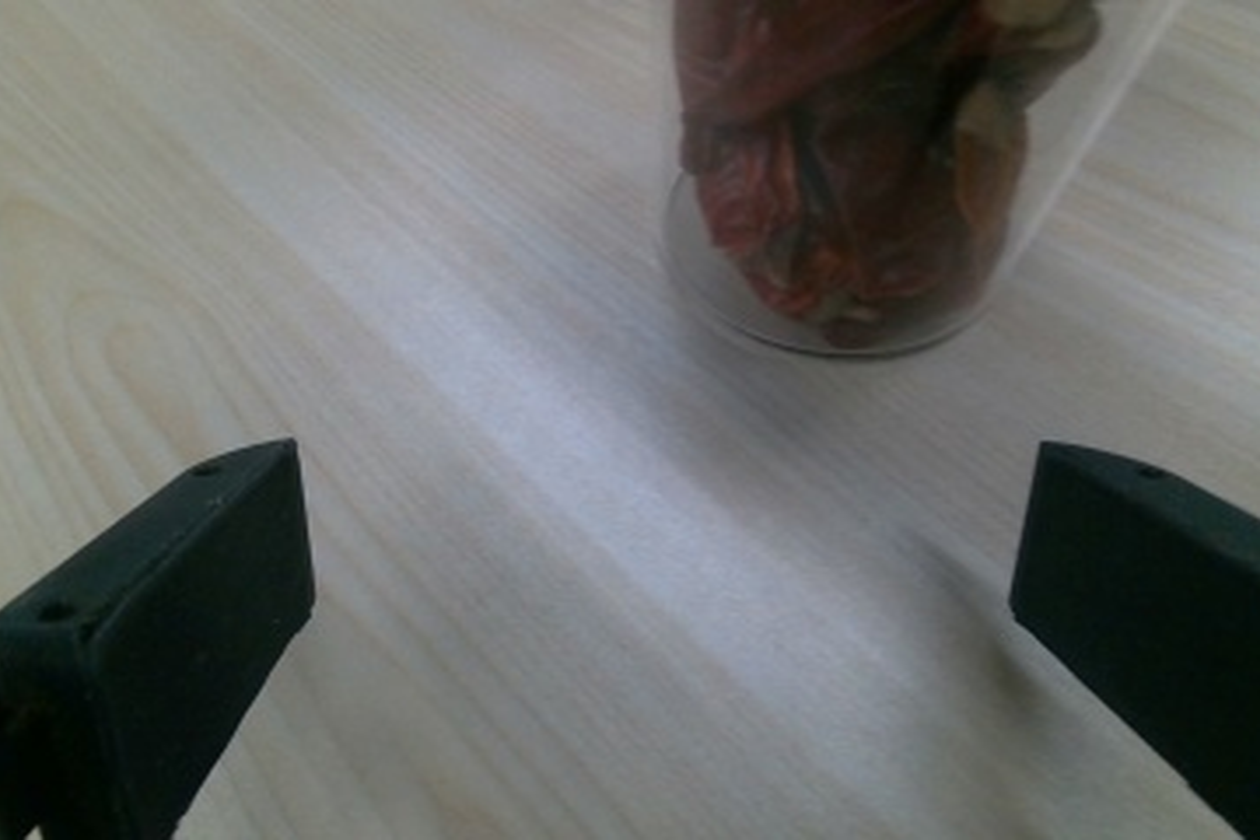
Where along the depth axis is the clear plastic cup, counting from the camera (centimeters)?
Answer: 10cm
